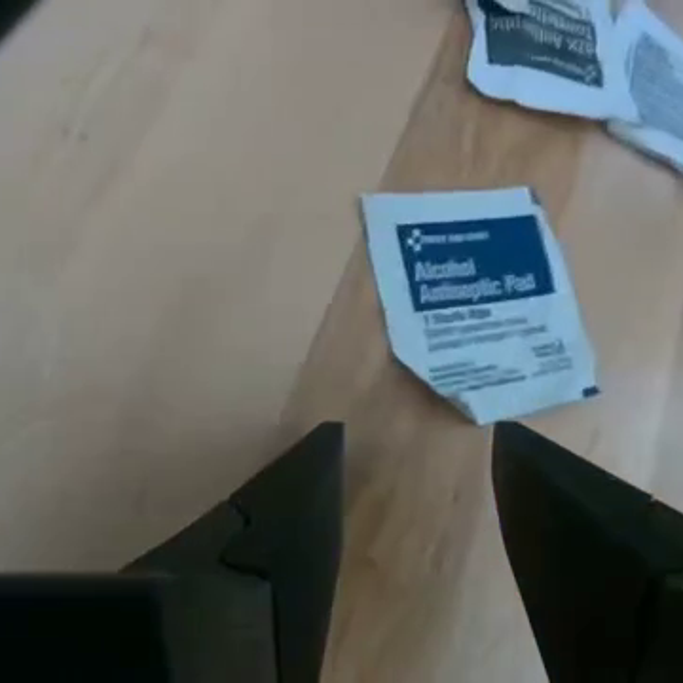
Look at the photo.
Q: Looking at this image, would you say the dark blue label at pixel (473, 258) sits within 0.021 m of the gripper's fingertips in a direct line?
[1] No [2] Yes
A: 1
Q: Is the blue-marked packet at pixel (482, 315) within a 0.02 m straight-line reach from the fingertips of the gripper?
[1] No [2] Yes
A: 1
